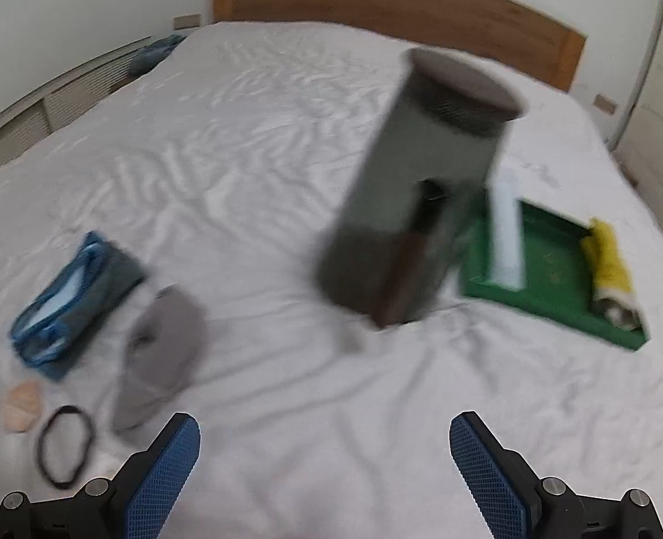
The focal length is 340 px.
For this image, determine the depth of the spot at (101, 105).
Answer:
It's about 74.4 centimeters away.
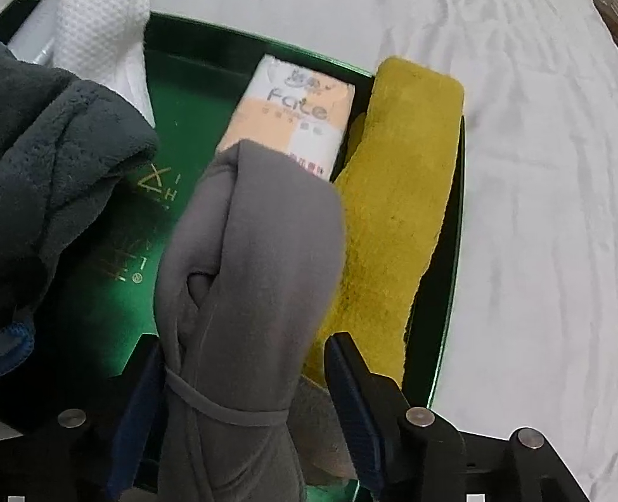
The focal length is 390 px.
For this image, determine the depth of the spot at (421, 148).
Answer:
It's about 18.5 centimeters away.
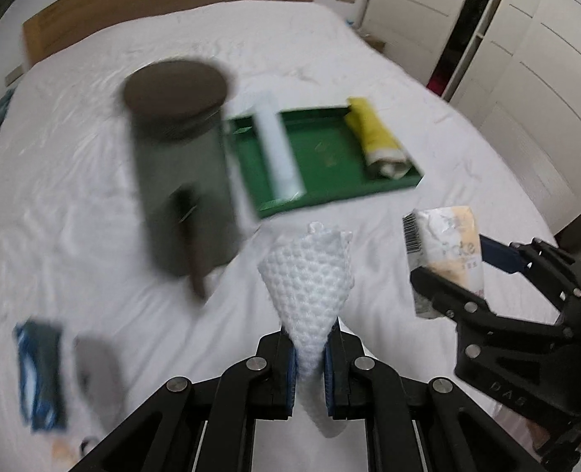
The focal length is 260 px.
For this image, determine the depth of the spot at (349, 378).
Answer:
It's about 7.1 centimeters away.
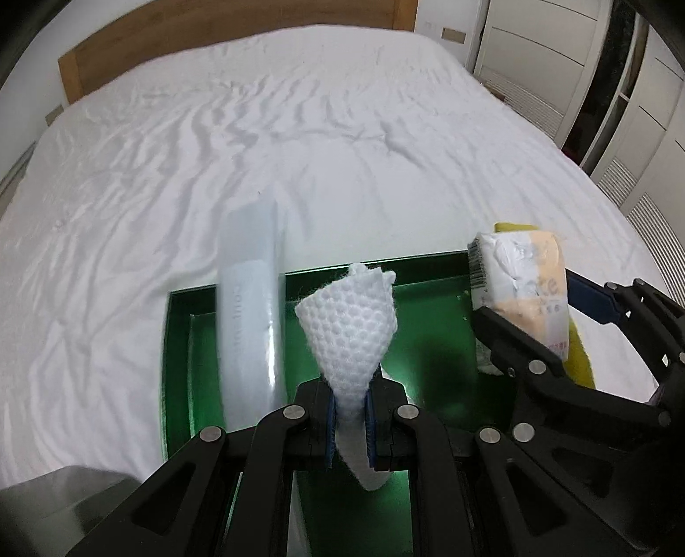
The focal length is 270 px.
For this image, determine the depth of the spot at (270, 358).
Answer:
It's about 13.6 centimeters away.
